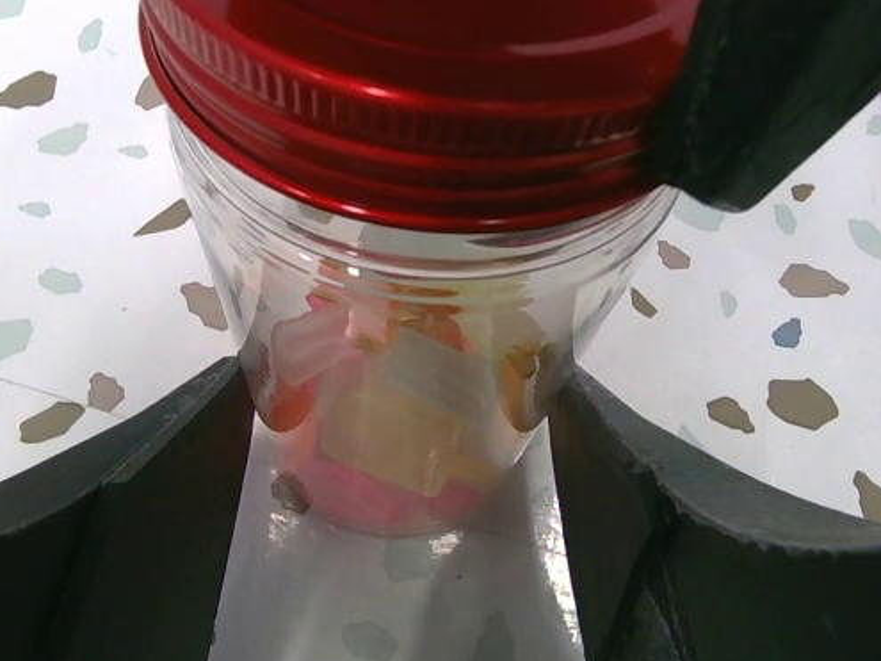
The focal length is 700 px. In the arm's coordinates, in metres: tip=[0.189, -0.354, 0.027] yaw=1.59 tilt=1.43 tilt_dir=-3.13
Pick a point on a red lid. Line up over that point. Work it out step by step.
Red lid: pixel (424, 27)
Spot straight below the gripper: (400, 375)
Offset right in the picture ≈ -0.001 m
Offset up in the picture ≈ -0.018 m, after correcting for the viewing angle (in raw pixels, the point is above the landing spot)
Picture right, in the arm's axes = (cos(yaw), sin(yaw)) = (cos(1.59), sin(1.59)) = (-0.019, 1.000)
Picture up, in the arm's axes = (-sin(yaw), cos(yaw)) = (-1.000, -0.019)
Move = offset right × picture right + offset up × picture up = -0.001 × (-0.019, 1.000) + (-0.018) × (-1.000, -0.019) = (0.018, -0.001) m
Goal = tip + move = (0.189, -0.354) + (0.018, -0.001) = (0.207, -0.355) m
Length of the move = √(0.018² + (-0.001)²) = 0.018 m
Lined up already (within 0.02 m)? 0.018 < 0.02, so yes
